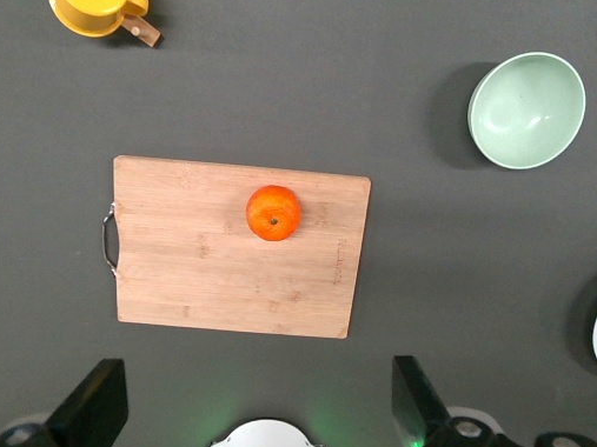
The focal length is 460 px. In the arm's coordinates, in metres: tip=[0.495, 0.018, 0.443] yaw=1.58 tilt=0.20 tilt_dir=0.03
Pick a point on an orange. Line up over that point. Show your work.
Orange: pixel (274, 212)
Spot straight below the gripper: (279, 165)
Error right in the image ~ -0.005 m
Error up in the image ~ -0.044 m
Image right, in the arm's axes = (cos(yaw), sin(yaw)) = (cos(1.58), sin(1.58)) = (-0.009, 1.000)
Image up, in the arm's axes = (-sin(yaw), cos(yaw)) = (-1.000, -0.009)
Move = error right * image right + error up * image up = -0.005 * (-0.009, 1.000) + (-0.044) * (-1.000, -0.009) = (0.044, -0.005) m
Goal = tip + move = (0.495, 0.018) + (0.044, -0.005) = (0.539, 0.013) m
Distance to move = sqrt(0.044**2 + (-0.005)**2) = 0.044 m
Lined up before moving (within 0.02 m)? 0.044 >= 0.02, so no
